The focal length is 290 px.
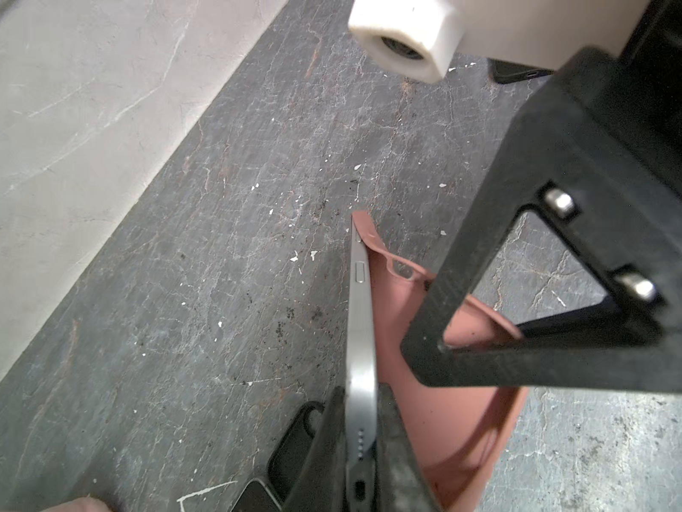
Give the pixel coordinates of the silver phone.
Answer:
(362, 318)

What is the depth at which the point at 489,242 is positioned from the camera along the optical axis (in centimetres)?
7.3

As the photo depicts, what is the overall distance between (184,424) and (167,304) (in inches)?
5.52

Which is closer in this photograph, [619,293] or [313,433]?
[619,293]

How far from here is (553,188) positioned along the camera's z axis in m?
0.059

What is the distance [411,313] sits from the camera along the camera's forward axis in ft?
0.345

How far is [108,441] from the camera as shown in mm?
357

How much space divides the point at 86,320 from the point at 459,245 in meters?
0.549

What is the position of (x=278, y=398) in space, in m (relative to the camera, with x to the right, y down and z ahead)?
(-0.059, 0.129, 0.289)

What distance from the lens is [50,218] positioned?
1.504ft

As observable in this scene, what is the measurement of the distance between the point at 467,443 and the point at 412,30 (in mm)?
126

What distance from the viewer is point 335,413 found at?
8.2 cm

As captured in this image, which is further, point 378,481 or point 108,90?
point 108,90

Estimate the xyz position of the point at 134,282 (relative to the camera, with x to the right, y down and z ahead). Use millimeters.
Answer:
(-291, 34, 433)

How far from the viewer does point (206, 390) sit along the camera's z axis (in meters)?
0.326

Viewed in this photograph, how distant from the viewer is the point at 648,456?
0.174 metres

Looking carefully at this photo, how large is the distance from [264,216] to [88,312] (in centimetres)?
30.7

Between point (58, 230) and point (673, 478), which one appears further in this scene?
point (58, 230)
